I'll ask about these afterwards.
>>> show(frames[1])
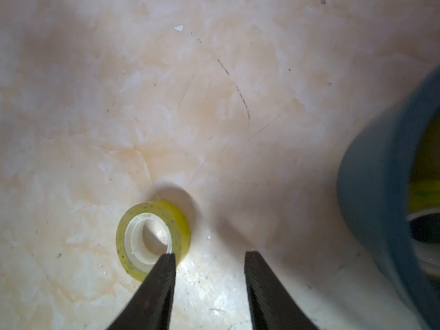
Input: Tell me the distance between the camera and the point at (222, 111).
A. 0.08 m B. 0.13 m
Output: B. 0.13 m
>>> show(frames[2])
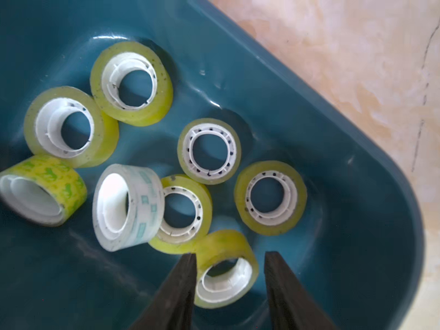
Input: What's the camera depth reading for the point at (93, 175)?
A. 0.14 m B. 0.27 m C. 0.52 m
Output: A. 0.14 m
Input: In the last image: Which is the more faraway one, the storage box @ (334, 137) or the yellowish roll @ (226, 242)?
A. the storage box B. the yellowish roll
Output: B. the yellowish roll
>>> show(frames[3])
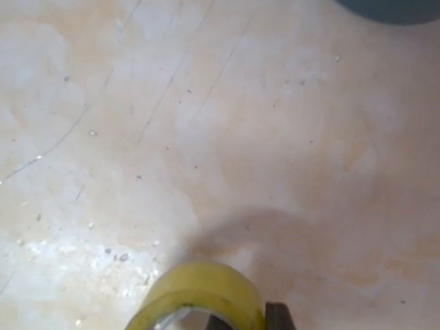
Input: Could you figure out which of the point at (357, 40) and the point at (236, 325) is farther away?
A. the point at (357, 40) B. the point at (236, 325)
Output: A. the point at (357, 40)
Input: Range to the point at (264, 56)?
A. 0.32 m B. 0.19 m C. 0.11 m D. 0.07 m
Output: C. 0.11 m
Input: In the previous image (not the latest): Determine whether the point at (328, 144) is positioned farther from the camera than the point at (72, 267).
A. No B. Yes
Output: A. No
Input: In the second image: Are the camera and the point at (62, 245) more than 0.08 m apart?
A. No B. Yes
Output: B. Yes
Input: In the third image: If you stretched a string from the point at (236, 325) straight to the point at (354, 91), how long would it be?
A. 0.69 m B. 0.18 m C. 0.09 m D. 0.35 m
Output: C. 0.09 m
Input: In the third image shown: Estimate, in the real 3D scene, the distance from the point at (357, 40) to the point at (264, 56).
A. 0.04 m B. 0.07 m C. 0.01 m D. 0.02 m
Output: A. 0.04 m
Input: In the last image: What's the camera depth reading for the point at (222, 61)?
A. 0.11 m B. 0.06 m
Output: A. 0.11 m
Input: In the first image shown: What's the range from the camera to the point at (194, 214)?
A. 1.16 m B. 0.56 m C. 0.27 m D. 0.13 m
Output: D. 0.13 m
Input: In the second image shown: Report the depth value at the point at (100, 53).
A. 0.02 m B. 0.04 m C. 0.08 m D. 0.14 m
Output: D. 0.14 m
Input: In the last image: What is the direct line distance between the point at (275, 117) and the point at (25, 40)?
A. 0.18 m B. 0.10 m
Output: B. 0.10 m
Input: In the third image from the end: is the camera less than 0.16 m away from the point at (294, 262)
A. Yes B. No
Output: A. Yes
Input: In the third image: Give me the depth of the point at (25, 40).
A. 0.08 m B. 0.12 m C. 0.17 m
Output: B. 0.12 m
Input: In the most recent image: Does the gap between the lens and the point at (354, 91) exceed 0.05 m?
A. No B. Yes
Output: B. Yes
